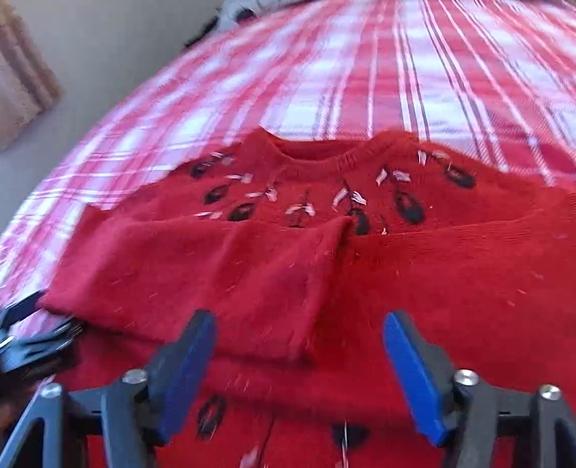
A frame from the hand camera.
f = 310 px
Operator: I want the one farther from the camera, the spot at (442, 138) or the spot at (153, 149).
Robot: spot at (153, 149)
Operator: Tell me the distance between the camera and the spot at (225, 98). Use inches. Digits only.
Robot: 17.7
Operator: Report the depth value at the spot at (294, 63). Use inches. Digits only.
Robot: 19.0
Operator: What's the distance to the spot at (144, 78) from the camera position? Use inches. Digits only.
Robot: 63.5
Operator: Tell me the distance between the spot at (144, 78) and the spot at (294, 63). Use inches. Digits only.
Robot: 62.7
Operator: Estimate the distance from the camera to the spot at (465, 74). Use inches. Digits only.
Robot: 12.6
Operator: Please report the distance between the lens and the spot at (228, 157). Use inches. Digits only.
Robot: 12.3
Operator: How far off is the spot at (442, 138) from the spot at (225, 98)? Use inches. Digits only.
Robot: 13.2
